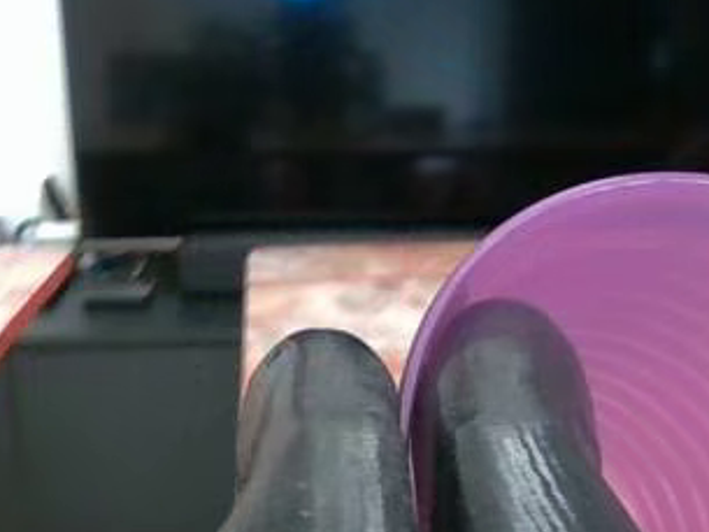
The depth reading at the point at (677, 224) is 12 cm.
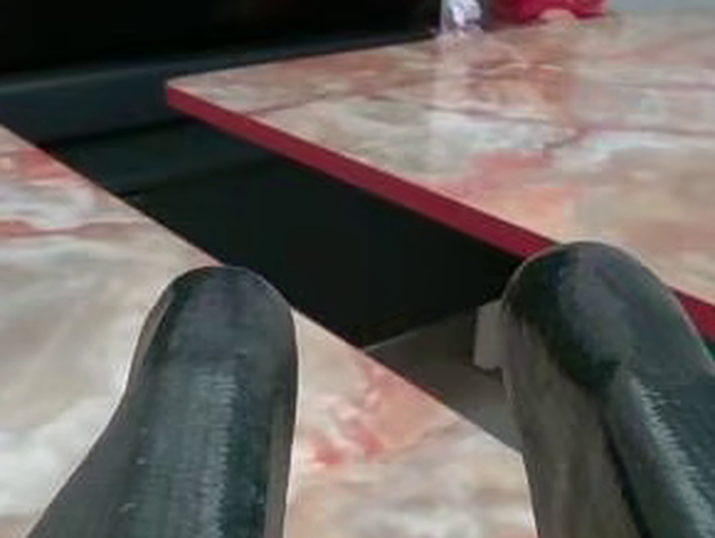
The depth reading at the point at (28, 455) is 35 cm.
